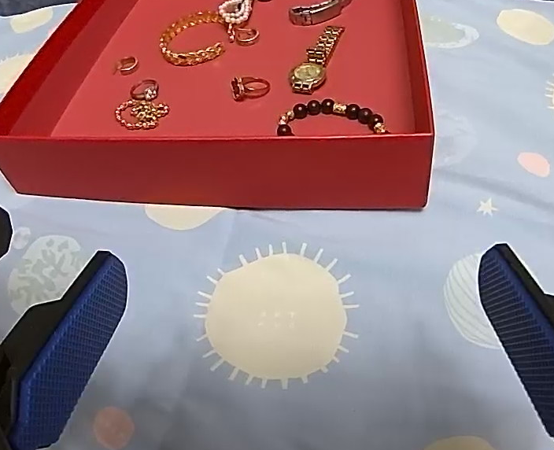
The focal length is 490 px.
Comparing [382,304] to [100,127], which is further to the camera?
[100,127]

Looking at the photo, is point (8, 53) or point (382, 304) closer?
point (382, 304)

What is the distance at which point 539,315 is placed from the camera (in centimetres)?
8.2

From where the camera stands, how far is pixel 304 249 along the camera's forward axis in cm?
22.6

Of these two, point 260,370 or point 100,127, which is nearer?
point 260,370

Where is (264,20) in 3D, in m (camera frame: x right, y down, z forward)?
(-0.010, -0.153, 0.341)

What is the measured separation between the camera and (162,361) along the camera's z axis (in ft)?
0.668

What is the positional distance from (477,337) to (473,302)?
0.67 inches

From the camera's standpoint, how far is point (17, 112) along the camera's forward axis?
26.4 centimetres

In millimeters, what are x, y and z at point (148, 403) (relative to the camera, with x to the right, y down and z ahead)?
(-54, 78, 192)

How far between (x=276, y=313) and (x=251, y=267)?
27 millimetres

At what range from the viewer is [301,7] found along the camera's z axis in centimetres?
32.8

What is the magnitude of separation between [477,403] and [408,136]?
0.112 m

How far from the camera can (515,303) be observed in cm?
9.1

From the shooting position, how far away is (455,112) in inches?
10.28

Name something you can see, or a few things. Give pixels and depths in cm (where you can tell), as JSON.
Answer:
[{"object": "gold bangle", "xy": [191, 40]}, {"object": "gold watch", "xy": [315, 65], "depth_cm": 28.9}, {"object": "shallow red tray", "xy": [220, 174], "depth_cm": 22.3}, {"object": "dark bead bracelet", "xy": [336, 108]}]

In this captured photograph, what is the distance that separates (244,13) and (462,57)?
6.41 inches

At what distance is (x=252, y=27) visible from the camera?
33.9 centimetres
